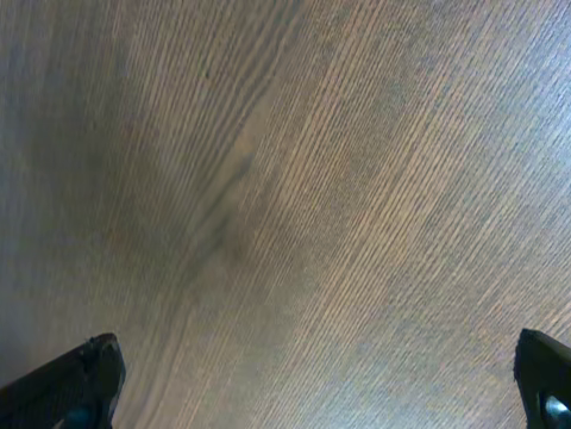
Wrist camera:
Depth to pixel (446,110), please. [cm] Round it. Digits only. 18
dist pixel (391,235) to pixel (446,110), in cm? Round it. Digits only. 7
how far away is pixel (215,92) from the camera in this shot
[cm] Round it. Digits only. 21
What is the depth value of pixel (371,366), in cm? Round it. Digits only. 23
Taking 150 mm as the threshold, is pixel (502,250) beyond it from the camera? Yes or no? Yes.
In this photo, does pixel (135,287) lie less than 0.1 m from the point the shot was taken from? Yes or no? No.
